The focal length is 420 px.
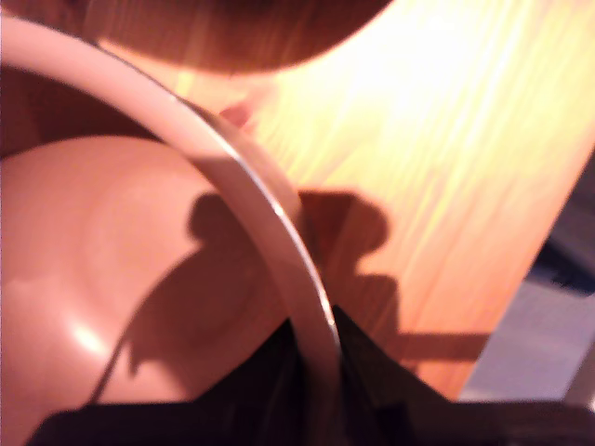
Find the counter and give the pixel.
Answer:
(437, 121)

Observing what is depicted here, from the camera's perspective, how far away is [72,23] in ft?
0.559
